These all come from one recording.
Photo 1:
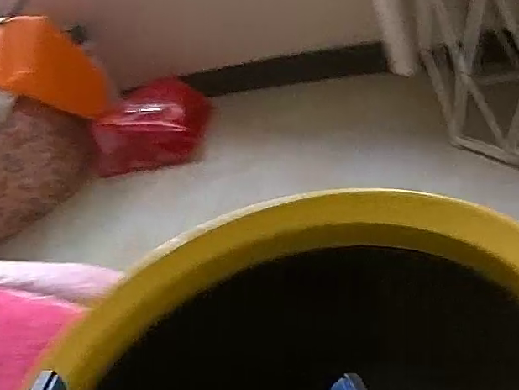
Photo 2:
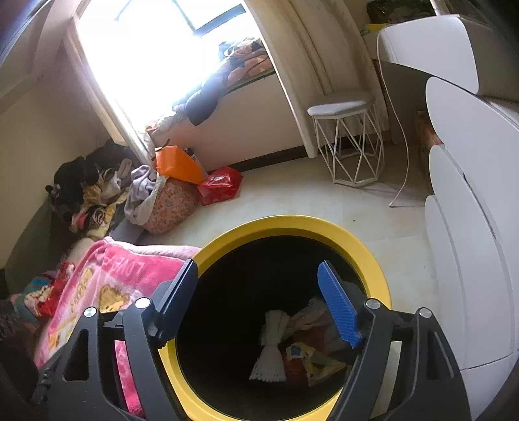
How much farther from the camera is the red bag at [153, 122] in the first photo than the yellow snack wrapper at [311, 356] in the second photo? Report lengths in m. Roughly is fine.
1.2m

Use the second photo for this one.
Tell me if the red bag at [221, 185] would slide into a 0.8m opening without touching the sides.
Yes

